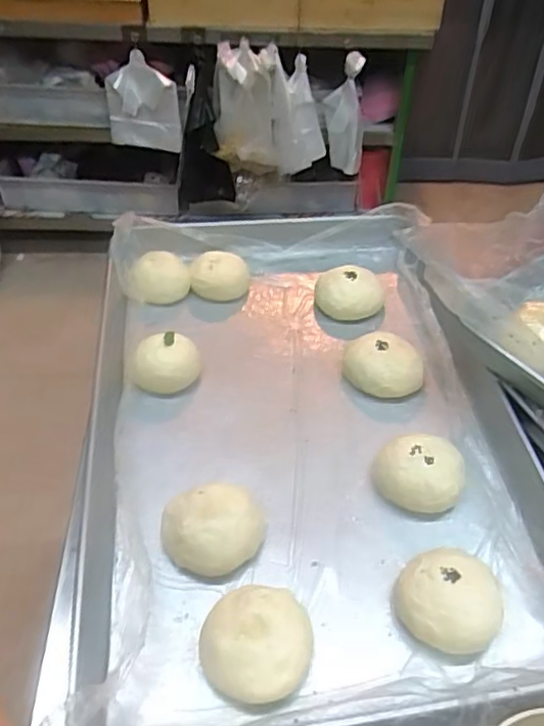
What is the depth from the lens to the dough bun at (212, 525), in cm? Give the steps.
Edge pixels: (160, 530), (265, 530)
Real size across the line of sight ≈ 8.9 cm
Size in the image = 265 − 160 = 105 px
Focal length ≈ 620 px
Distance from the camera = focal length × real size / size in the image = 620 × 8.9 / 105 = 52.6 cm
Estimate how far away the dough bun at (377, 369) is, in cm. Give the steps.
Edge pixels: (341, 365), (424, 365)
Real size across the line of sight ≈ 9.1 cm
Size in the image = 424 − 341 = 83 px
Distance from the camera = focal length × real size / size in the image = 620 × 9.1 / 83 = 68.0 cm
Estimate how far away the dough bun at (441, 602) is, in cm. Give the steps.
Edge pixels: (392, 602), (503, 602)
Real size across the line of sight ≈ 9.0 cm
Size in the image = 503 − 392 = 111 px
Distance from the camera = focal length × real size / size in the image = 620 × 9.0 / 111 = 50.3 cm
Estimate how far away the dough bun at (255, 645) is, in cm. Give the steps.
Edge pixels: (255, 584), (255, 706)
Real size across the line of sight ≈ 9.2 cm
Size in the image = 706 − 584 = 122 px
Distance from the camera = focal length × real size / size in the image = 620 × 9.2 / 122 = 46.8 cm
